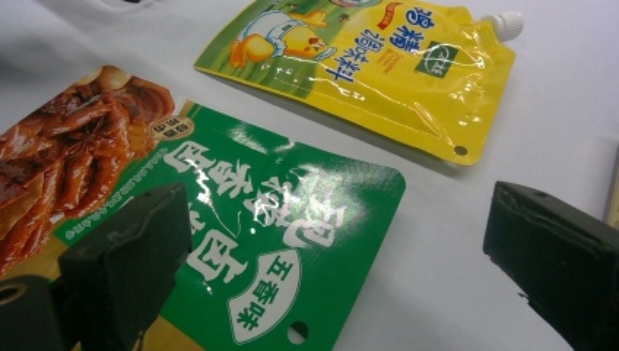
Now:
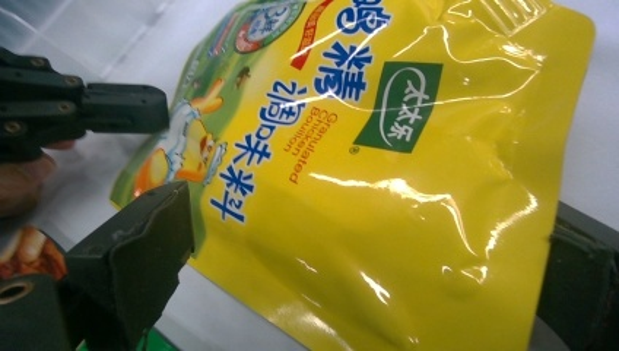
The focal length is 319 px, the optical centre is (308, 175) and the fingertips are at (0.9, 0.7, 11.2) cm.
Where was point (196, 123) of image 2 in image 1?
[303, 28]
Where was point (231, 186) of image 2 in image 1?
[343, 65]
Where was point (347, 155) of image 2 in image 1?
[412, 72]
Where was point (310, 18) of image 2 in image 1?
[388, 6]
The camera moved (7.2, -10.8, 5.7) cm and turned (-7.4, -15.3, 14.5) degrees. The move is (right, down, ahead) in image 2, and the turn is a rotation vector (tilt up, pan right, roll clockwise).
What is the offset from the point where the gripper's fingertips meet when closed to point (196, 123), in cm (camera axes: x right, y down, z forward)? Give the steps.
In image 1: (303, 28)
Lens distortion: small
With the camera's turn undone = (303, 28) rotated by (7.4, 15.3, -14.5) degrees = (346, -33)
Disparity in y = -33 - 123 = -156 px
Pixels from centre = -33 - 175 = -208 px
Depth = (focal length · move down - pixels from centre · move ahead) / disparity = (319 · (-10.8) - (-208) · 5.7) / (-156) = (-3445.2 - (-1185.6)) / (-156) = -2259.6 / (-156) = 14.5 cm
Right of the camera = (x - centre x) · depth / focal length = (196 - 308) · 14.5 / 319 = -5.1 cm
Down from the camera = (y - centre y) · depth / focal length = (123 - 175) · 14.5 / 319 = -2.4 cm
Offset = (right, down, depth) - fingertips = (-5.1, -2.4, 14.5) - (0.9, 0.7, 11.2) = (-6.0, -3.1, 3.3) cm
Between the fingers? no
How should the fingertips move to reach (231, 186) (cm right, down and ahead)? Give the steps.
In image 1: (343, 65)
Lens distortion: small
With the camera's turn undone = (343, 65) rotated by (7.4, 15.3, -14.5) degrees = (399, -9)
Disparity in y = -9 - 186 = -195 px
Pixels from centre = -9 - 175 = -184 px
Depth = (focal length · move down - pixels from centre · move ahead) / disparity = (319 · (-10.8) - (-184) · 5.7) / (-195) = (-3445.2 - (-1048.8)) / (-195) = -2396.4 / (-195) = 12.3 cm
Right of the camera = (x - centre x) · depth / focal length = (231 - 308) · 12.3 / 319 = -3.0 cm
Down from the camera = (y - centre y) · depth / focal length = (186 - 175) · 12.3 / 319 = 0.4 cm
Offset = (right, down, depth) - fingertips = (-3.0, 0.4, 12.3) - (0.9, 0.7, 11.2) = (-3.9, -0.3, 1.1) cm
Between the fingers? maybe
